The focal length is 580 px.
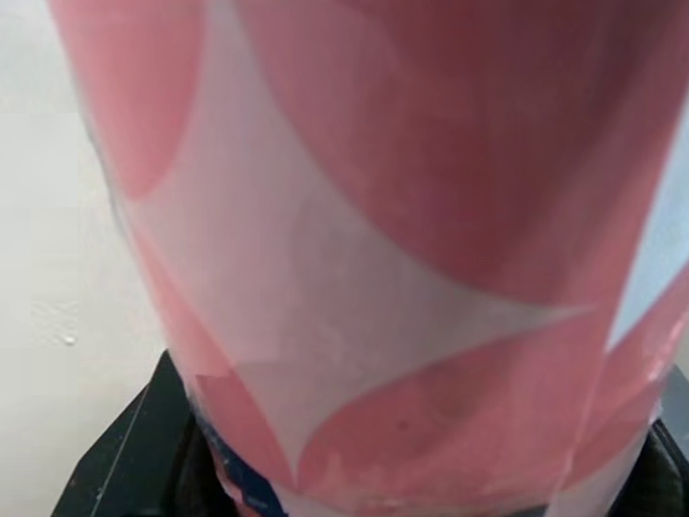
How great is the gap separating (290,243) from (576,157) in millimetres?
24

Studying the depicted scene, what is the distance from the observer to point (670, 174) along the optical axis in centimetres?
4.9

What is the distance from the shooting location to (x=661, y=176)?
49 mm

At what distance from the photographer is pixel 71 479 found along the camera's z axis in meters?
0.064

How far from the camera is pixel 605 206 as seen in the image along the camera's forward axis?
48mm

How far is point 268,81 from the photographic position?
0.146ft

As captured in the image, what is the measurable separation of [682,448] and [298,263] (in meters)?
0.046

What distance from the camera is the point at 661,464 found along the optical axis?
6.0 cm

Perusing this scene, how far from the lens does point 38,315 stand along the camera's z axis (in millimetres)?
122

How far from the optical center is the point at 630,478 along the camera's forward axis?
0.064 metres

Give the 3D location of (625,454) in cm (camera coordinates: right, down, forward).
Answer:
(3.1, 2.1, 6.1)

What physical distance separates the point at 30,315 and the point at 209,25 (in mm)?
100

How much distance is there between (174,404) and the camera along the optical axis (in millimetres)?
68

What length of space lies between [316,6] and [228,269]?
0.024 meters

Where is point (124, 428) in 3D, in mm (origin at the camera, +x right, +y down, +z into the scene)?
(-26, 20, 67)

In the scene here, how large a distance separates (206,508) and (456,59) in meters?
0.054

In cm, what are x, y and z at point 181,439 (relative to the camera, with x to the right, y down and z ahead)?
(-1.8, 2.0, 6.4)
